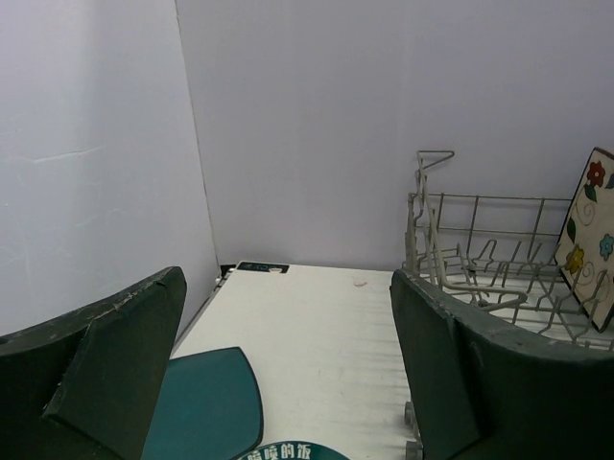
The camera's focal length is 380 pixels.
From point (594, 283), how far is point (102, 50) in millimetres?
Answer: 745
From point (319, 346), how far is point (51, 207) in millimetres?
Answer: 403
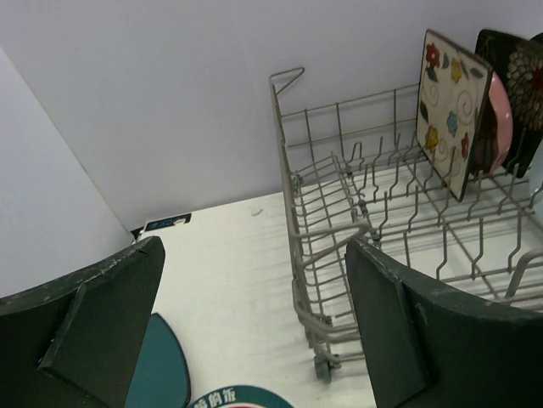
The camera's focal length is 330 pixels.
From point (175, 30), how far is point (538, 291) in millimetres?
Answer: 637
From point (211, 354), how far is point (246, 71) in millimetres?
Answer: 466
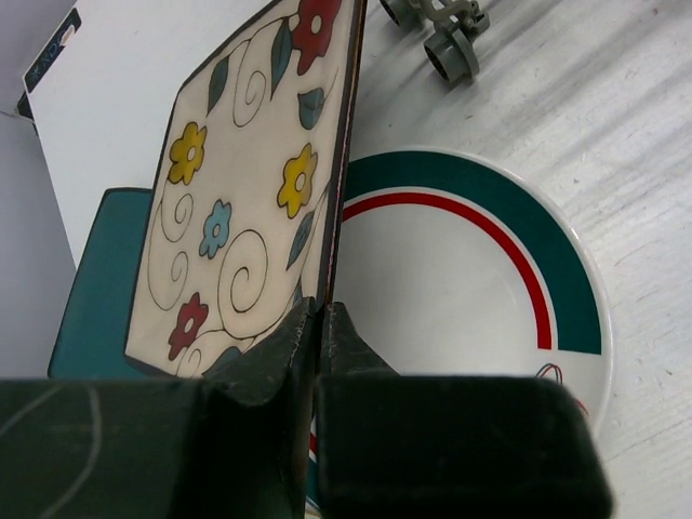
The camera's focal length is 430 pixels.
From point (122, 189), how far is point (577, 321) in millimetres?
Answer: 334
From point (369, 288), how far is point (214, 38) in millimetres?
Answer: 259
